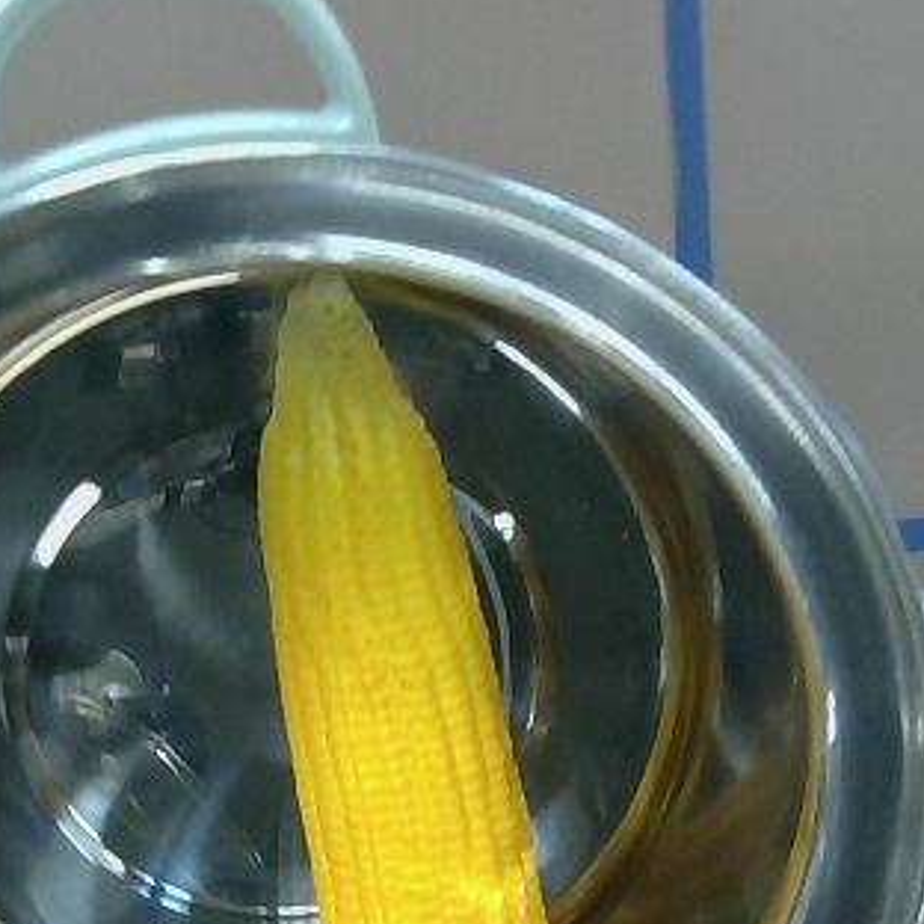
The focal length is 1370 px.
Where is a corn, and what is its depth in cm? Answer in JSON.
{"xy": [424, 866], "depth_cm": 27.9}
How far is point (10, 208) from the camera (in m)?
0.213
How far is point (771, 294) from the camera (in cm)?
35.7
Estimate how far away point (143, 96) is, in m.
0.334
